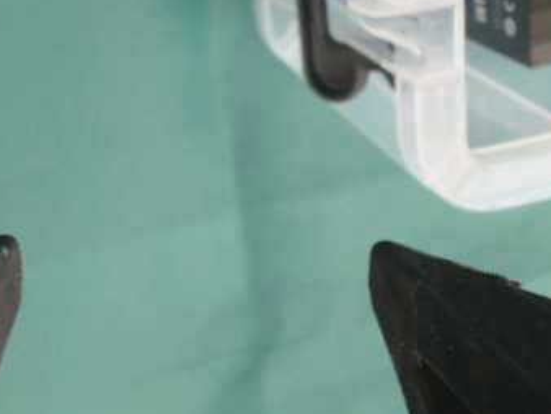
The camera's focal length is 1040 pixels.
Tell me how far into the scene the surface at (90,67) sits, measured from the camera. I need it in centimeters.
39.0 cm
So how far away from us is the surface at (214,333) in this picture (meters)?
0.454 m
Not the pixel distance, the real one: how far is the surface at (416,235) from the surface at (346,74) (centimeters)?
16.3 cm
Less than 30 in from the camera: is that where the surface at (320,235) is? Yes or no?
yes
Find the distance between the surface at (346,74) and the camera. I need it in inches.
12.6 in
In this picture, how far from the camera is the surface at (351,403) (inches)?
19.5 in
